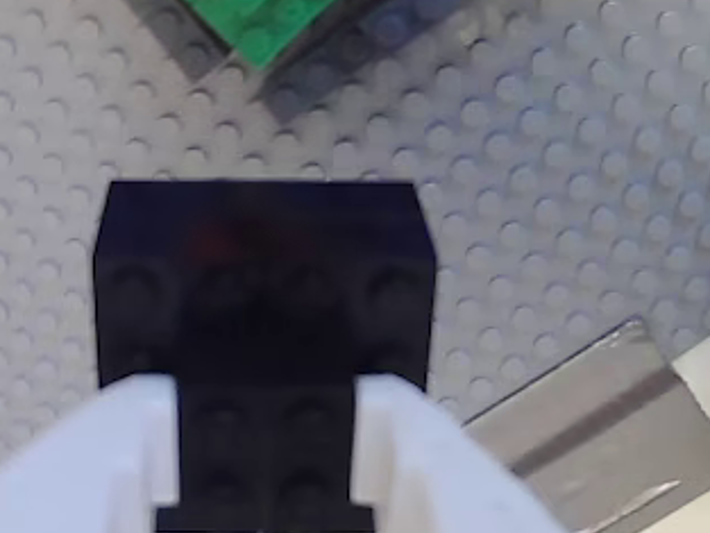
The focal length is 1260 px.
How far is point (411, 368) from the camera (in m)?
0.12
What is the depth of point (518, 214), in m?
0.23
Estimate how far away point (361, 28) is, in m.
0.21
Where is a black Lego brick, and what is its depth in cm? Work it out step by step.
Location: (268, 293)
Edges: (98, 358), (427, 358)
Apparent size = 427 - 98 = 329 px
Actual size: about 3.2 cm
Depth = focal length * actual size / apparent size = 1260 * 3.2 / 329 = 12.3 cm
